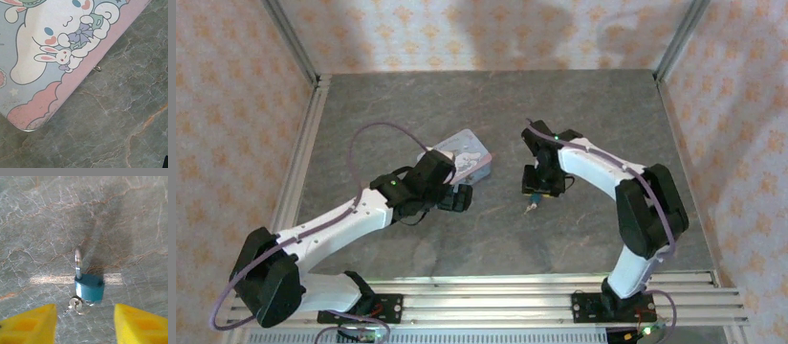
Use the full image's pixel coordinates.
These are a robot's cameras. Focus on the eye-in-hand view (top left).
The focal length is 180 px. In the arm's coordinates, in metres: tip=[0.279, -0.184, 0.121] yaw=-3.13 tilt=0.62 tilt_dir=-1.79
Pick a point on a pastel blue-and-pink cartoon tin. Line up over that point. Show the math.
Pastel blue-and-pink cartoon tin: at (21, 36)
Spot straight below the gripper: (60, 144)
Error right in the picture: about -0.036 m
Error up in the picture: about 0.090 m
Picture right, in the arm's axes = (cos(yaw), sin(yaw)) = (cos(-3.13), sin(-3.13)) = (-1.000, -0.012)
Picture up, in the arm's axes = (-sin(yaw), cos(yaw)) = (0.012, -1.000)
Move = error right * picture right + error up * picture up = -0.036 * (-1.000, -0.012) + 0.090 * (0.012, -1.000) = (0.037, -0.090) m
Target = tip + move = (0.279, -0.184) + (0.037, -0.090) = (0.316, -0.274) m
Length of the move = sqrt(0.037^2 + (-0.090)^2) = 0.097 m
Lined up to begin with (within 0.02 m)? 0.097 >= 0.02, so no
